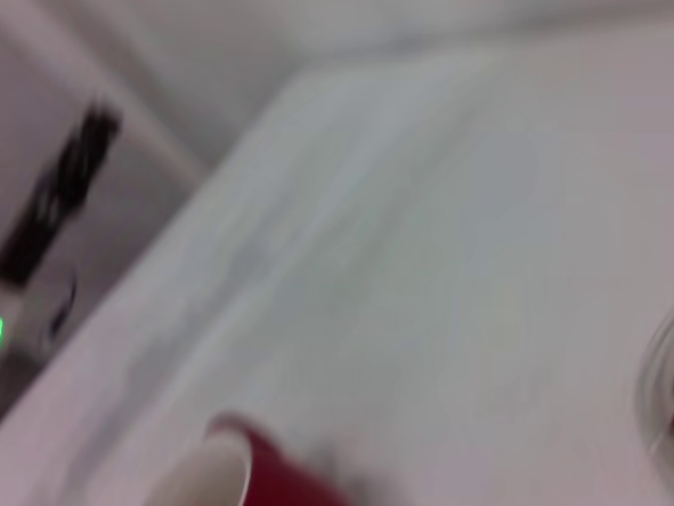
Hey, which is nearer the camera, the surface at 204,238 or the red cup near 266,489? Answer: red cup near 266,489
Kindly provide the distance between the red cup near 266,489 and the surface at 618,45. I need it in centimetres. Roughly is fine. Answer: 35
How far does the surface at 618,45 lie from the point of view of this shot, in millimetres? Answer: 447
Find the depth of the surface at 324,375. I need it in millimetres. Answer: 440
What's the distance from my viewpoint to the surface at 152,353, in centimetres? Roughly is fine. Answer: 64
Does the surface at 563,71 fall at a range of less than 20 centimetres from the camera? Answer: no
